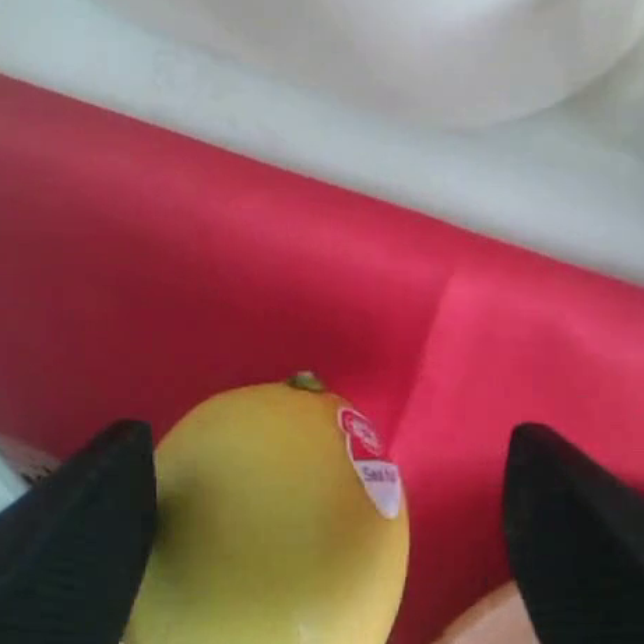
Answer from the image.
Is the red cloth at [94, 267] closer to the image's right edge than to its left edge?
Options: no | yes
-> no
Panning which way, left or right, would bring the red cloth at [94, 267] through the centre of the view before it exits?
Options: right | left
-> left
